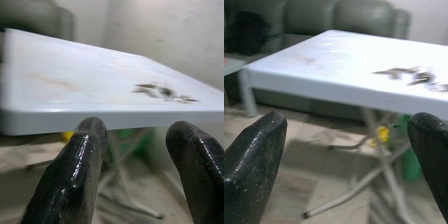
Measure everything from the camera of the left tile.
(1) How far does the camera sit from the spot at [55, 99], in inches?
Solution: 12.3 in
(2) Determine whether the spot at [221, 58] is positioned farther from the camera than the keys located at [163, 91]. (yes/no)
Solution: yes
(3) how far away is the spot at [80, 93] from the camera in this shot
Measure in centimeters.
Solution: 35.9 cm
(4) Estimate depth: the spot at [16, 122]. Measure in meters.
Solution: 0.270 m
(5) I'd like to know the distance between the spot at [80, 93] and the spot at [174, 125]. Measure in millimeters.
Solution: 281 mm
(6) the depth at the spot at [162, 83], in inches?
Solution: 23.4 in
